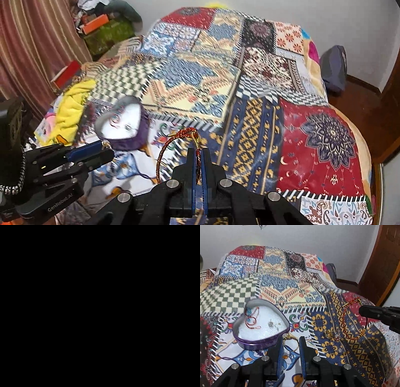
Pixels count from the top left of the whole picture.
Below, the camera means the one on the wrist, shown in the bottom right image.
In this image, the depth of the purple heart-shaped tin at (262,341) is roughly 14 cm.
The depth offset of point (248,295) relative to point (270,383) is 12 cm.
Point (247,238) is at a depth of 98 cm.
Point (274,301) sits 23 cm from the camera.
Point (316,368) is at a depth of 7 cm.
Of point (234,263) and point (339,268), the one farther from the camera is point (339,268).
